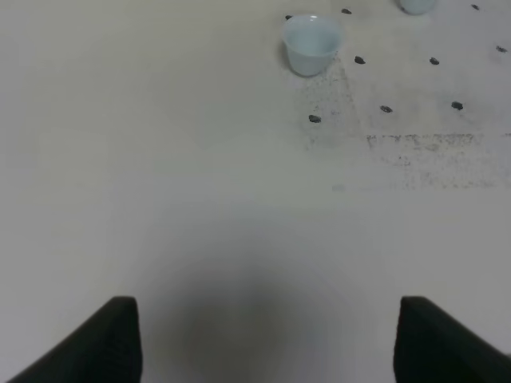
> Should the jaws be shifted right to match up with the cup at (311, 36)? Yes or no?
Yes.
> How far does the arm still need to advance before the fingertips are even with the cup at (311, 36)? [m]
0.393 m more.
